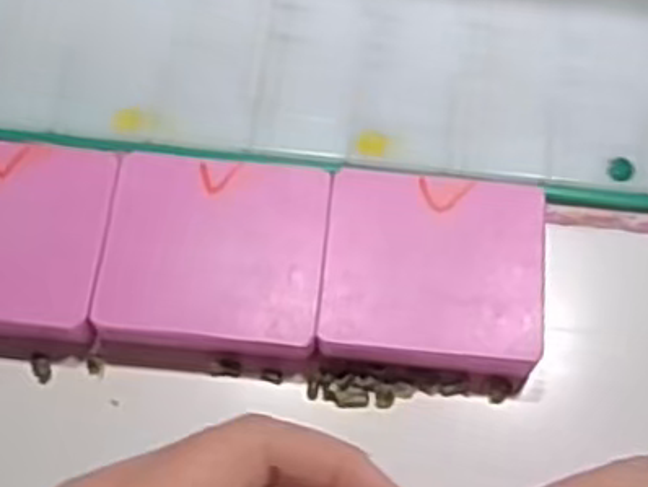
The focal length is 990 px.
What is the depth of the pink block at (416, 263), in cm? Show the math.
Edge pixels: (321, 280), (544, 280)
True span ≈ 8.0 cm
Span in the image = 544 − 321 = 223 px
Depth = focal length × true span ÷ span in the image = 990 × 8.0 ÷ 223 = 35.5 cm
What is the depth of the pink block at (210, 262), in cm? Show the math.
Edge pixels: (103, 247), (323, 270)
True span ≈ 7.9 cm
Span in the image = √((323 − 103)² + (270 − 247)²) = 221 px
Depth = focal length × true span ÷ span in the image = 990 × 7.9 ÷ 221 = 35.4 cm
